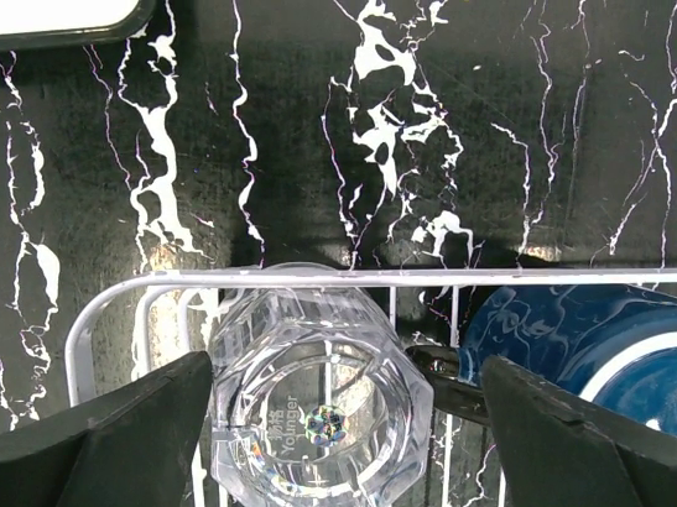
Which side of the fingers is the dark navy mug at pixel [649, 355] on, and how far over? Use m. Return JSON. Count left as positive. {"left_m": -0.091}
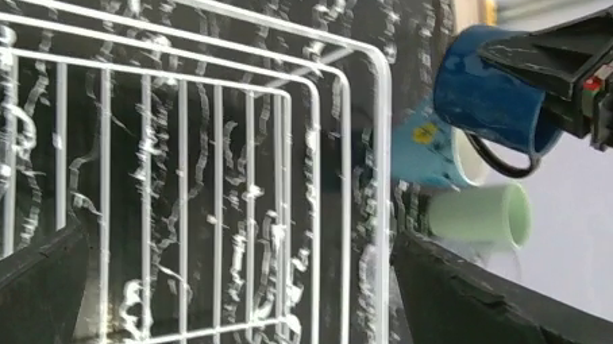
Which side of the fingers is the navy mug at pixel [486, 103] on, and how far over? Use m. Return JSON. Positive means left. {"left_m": -0.175}
